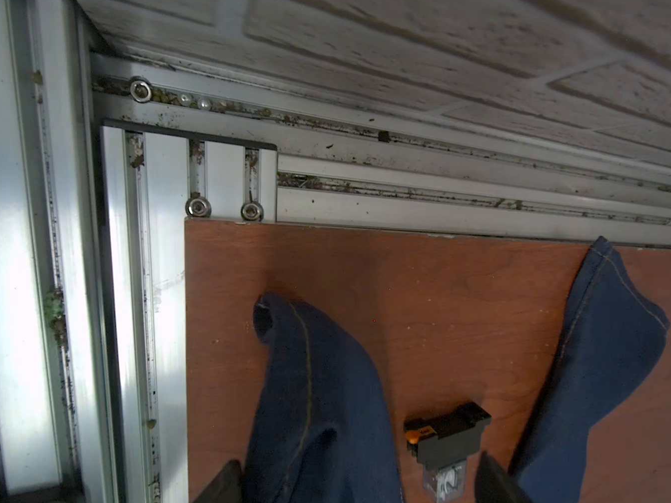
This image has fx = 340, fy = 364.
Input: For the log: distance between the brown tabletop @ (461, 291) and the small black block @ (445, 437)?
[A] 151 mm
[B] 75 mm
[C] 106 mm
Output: C
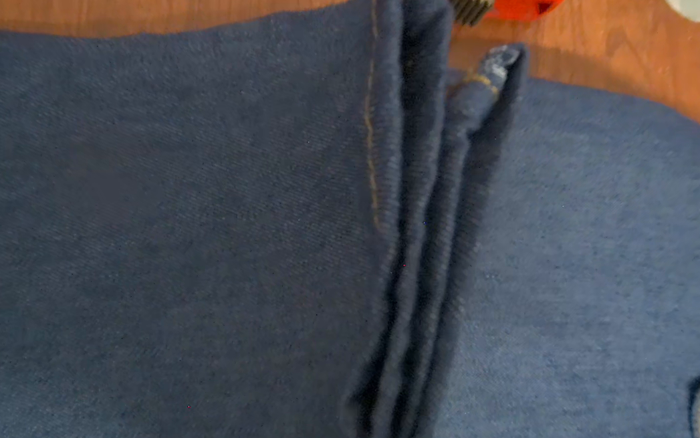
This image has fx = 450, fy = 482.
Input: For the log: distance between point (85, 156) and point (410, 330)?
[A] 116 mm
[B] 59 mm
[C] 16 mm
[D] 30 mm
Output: A
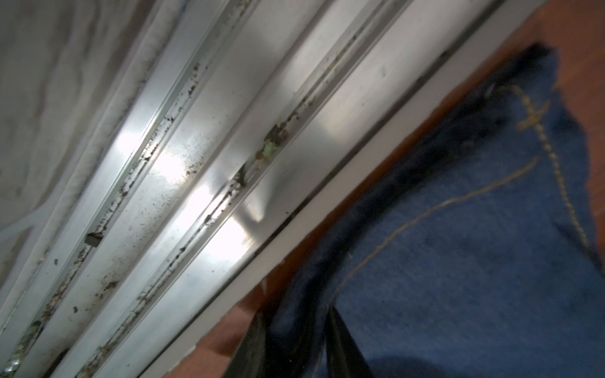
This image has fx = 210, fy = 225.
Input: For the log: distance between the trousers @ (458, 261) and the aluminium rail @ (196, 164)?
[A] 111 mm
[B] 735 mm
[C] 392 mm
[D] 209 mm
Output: A
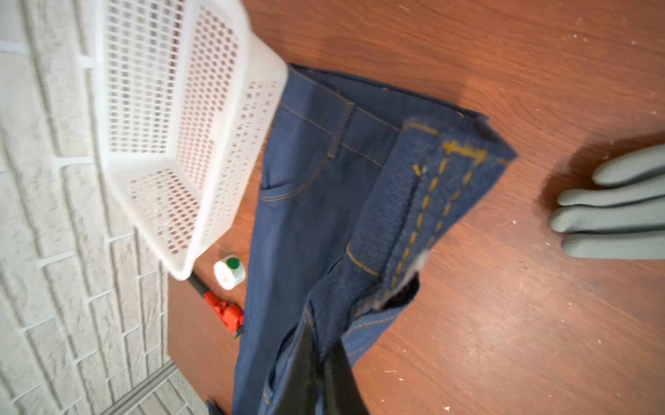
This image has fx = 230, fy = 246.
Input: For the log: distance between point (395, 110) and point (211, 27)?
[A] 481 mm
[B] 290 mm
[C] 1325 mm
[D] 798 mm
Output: B
